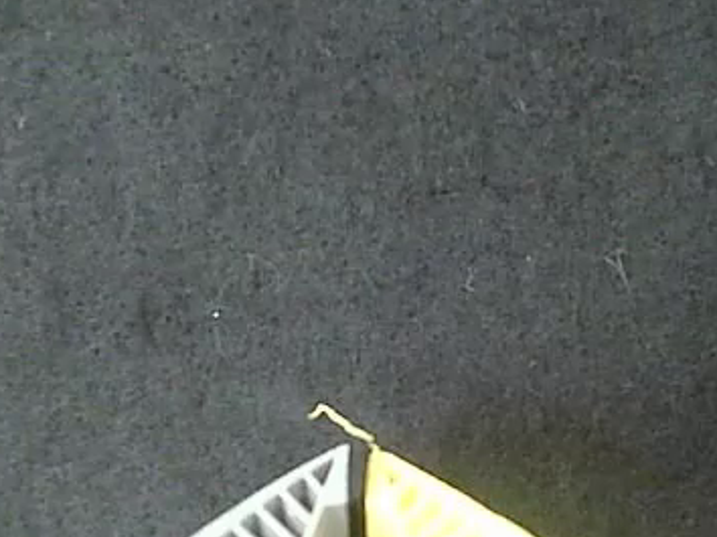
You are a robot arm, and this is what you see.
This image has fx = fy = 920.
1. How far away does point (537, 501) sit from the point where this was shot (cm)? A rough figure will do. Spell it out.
fourteen centimetres
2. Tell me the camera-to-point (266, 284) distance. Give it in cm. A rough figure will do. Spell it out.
sixteen centimetres
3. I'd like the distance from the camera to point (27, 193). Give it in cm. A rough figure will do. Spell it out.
seventeen centimetres
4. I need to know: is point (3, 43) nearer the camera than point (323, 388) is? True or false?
false
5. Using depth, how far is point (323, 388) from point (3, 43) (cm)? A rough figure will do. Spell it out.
nine centimetres
